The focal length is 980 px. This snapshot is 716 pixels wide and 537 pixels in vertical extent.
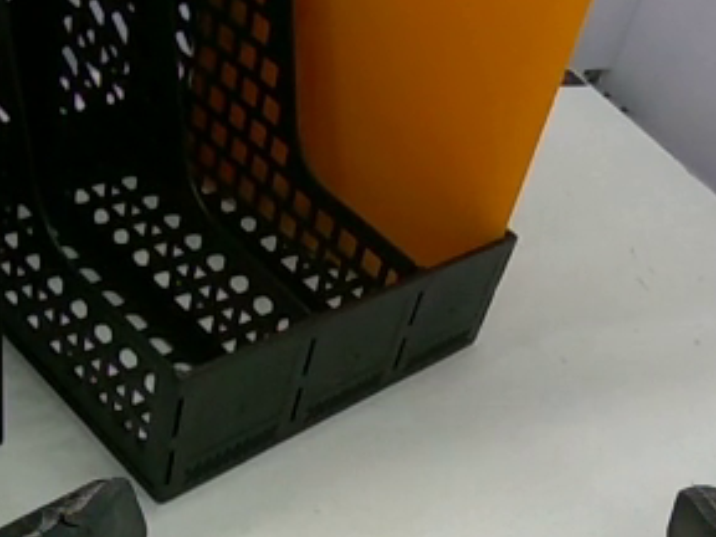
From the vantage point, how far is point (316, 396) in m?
0.531

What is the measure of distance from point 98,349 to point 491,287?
0.812 ft

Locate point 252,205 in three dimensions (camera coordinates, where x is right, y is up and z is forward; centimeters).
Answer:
(-7.0, 4.1, 67.9)

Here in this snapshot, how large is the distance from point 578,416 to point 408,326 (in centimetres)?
13.7

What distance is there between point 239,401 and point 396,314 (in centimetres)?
10.6

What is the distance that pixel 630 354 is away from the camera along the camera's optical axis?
0.678m

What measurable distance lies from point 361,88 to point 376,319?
150 mm

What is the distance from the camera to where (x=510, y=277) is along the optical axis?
28.27 inches

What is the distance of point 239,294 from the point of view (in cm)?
62.4

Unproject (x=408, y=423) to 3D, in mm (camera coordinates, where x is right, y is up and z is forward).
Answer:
(30, -92, 574)

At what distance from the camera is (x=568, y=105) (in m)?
0.976

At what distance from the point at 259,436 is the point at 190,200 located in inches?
8.60

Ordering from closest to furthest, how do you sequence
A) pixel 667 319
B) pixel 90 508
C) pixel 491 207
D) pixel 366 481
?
pixel 90 508 → pixel 366 481 → pixel 491 207 → pixel 667 319

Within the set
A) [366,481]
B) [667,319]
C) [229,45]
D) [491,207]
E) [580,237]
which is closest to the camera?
[366,481]

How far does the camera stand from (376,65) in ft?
1.905

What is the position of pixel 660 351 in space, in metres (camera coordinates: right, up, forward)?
(0.218, -0.060, 0.690)

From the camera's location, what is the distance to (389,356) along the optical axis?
0.565m

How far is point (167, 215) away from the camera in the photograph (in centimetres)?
67.3

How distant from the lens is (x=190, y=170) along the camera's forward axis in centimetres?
68.9

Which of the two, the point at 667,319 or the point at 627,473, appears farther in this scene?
the point at 667,319

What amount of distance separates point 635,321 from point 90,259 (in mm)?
382

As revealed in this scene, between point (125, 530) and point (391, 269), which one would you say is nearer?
point (125, 530)
